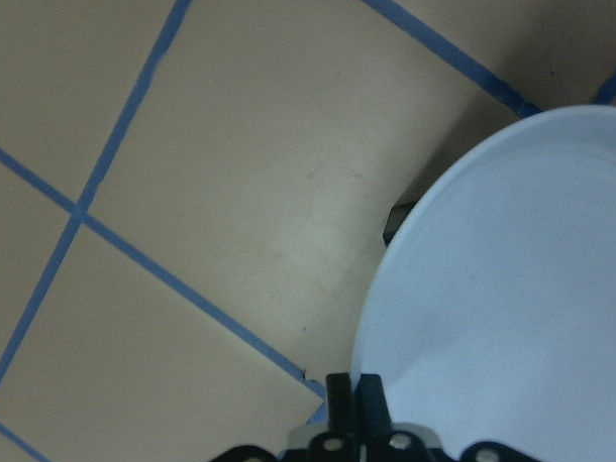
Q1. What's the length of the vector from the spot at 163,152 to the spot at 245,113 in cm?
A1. Best guess: 7 centimeters.

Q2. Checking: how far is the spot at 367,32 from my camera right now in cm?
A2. About 30 centimeters from the camera.

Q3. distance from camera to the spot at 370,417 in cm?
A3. Around 13 centimeters.

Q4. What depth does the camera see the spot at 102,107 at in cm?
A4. I'd say 35 centimeters.

